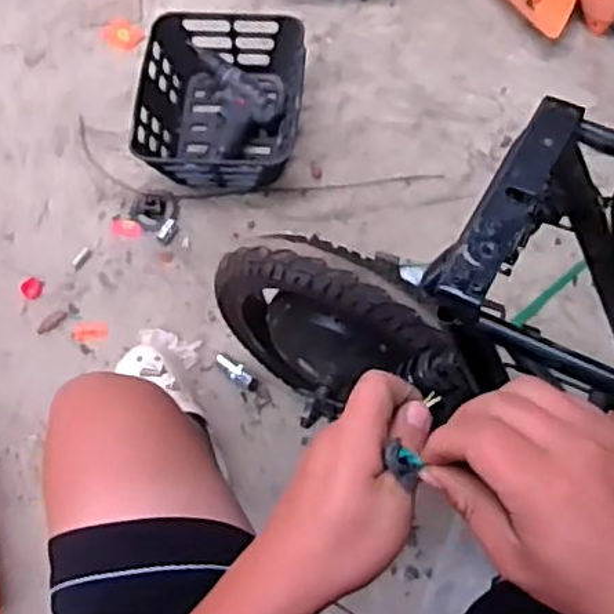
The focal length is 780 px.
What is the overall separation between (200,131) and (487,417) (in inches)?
50.64

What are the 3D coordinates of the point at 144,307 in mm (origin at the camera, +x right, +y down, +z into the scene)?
(-277, 4, 1355)

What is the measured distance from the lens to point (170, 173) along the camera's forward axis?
1.422 meters

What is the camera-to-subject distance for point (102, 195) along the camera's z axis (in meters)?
1.479

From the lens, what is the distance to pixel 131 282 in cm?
138.5

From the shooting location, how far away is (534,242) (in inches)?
51.57

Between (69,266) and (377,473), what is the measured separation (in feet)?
3.661

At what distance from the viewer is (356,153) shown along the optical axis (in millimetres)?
1493

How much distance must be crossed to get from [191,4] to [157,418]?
1314 mm

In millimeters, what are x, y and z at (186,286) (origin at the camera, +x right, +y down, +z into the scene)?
(-205, -31, 1365)

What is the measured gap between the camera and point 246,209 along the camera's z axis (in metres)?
1.434

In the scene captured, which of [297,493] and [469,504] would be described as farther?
[297,493]

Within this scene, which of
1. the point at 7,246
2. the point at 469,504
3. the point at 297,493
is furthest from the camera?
the point at 7,246

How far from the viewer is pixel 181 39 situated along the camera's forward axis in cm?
154.1

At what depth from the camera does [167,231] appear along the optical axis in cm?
141.3

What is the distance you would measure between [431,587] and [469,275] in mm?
679

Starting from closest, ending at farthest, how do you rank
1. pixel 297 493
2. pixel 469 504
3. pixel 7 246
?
pixel 469 504 → pixel 297 493 → pixel 7 246

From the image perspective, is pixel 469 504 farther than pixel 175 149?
No

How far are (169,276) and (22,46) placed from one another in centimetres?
68.7

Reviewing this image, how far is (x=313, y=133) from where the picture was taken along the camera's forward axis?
1514 mm

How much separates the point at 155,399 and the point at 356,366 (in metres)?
0.351

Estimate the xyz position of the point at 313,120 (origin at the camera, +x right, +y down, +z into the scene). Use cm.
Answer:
(1.6, -35.3, 153.5)
